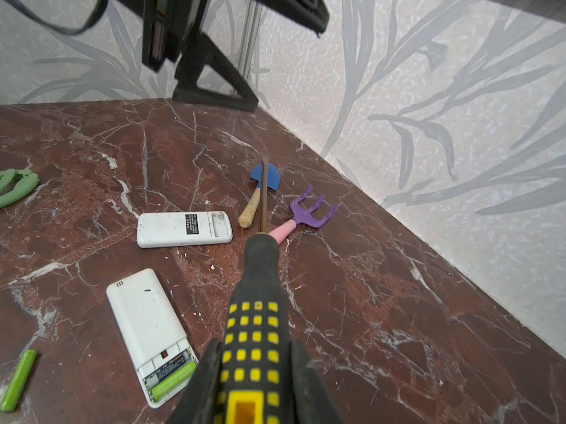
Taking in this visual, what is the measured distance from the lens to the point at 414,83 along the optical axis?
1.698ft

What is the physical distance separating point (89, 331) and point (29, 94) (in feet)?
1.86

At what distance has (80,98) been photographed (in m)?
0.54

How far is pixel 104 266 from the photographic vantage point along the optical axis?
275mm

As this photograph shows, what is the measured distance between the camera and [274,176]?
0.52 m

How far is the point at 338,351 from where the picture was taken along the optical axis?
316 millimetres

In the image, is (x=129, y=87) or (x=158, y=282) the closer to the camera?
(x=158, y=282)

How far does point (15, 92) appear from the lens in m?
0.45

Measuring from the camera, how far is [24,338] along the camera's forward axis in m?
0.20

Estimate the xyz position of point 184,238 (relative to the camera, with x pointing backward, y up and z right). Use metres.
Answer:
(-0.324, -0.036, -0.141)

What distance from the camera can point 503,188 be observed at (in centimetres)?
47.5

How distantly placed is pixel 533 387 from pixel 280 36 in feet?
2.77

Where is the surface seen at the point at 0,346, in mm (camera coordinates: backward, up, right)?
(-192, -120, -268)

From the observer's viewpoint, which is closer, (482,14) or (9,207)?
(9,207)

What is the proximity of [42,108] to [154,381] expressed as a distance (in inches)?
21.43

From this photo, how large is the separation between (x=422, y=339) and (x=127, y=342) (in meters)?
0.39

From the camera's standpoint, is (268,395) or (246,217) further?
(246,217)
